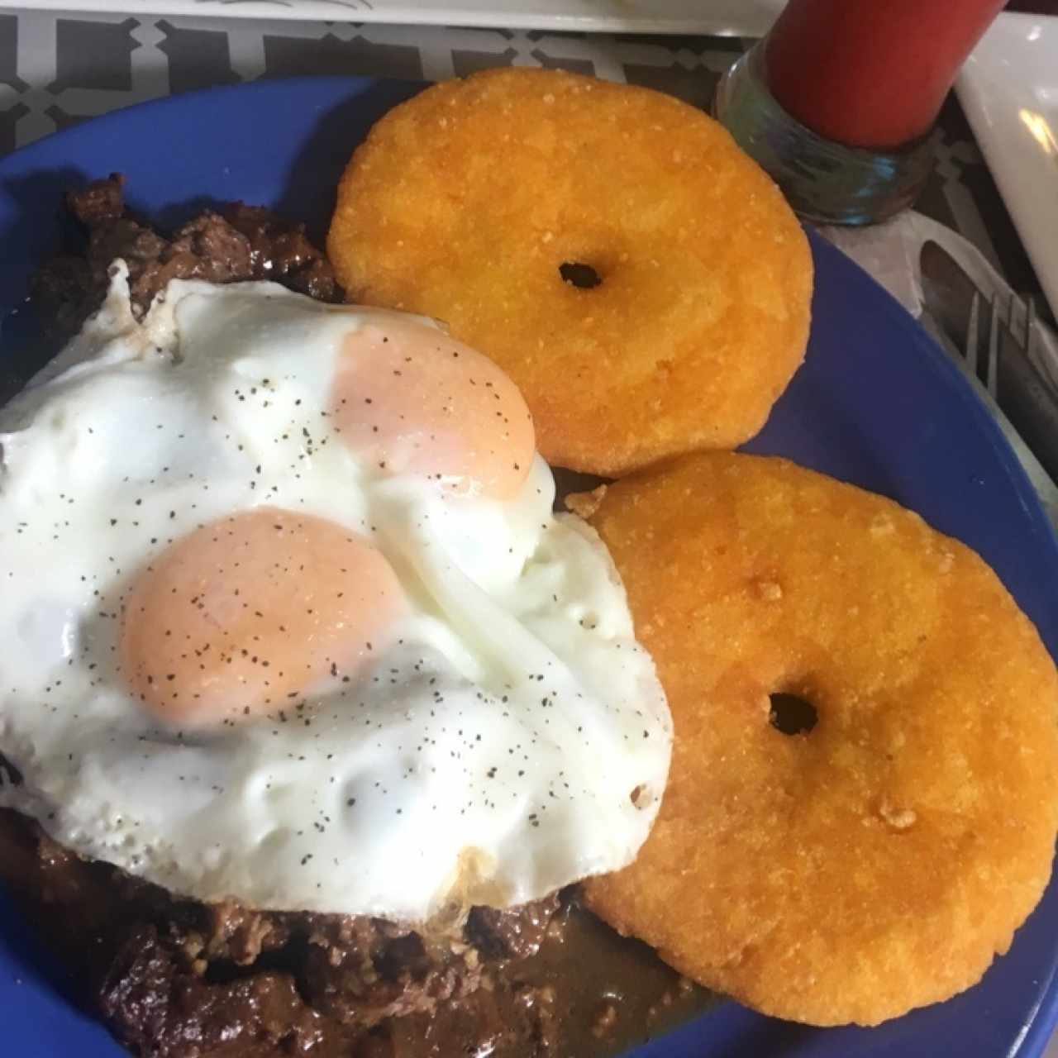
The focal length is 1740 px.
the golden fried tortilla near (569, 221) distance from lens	31.5 cm
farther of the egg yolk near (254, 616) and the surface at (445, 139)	The surface at (445, 139)
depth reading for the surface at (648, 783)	27.3 cm
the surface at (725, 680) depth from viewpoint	28.6 cm
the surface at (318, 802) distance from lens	25.2 cm
